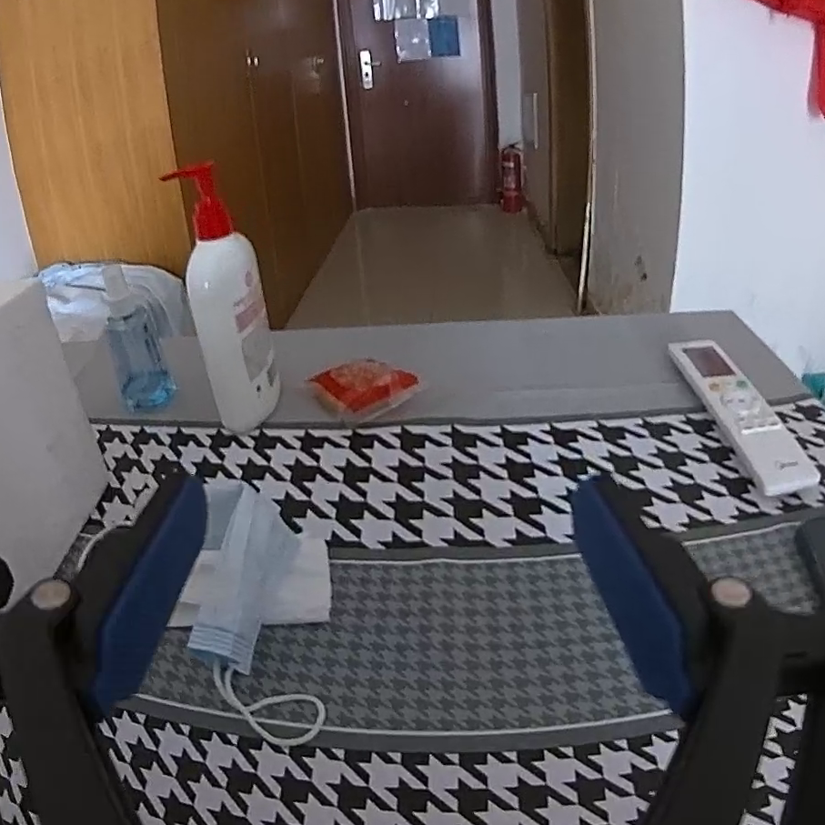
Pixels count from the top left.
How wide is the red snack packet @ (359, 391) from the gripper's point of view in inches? about 2.5 inches
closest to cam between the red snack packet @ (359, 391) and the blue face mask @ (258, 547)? the blue face mask
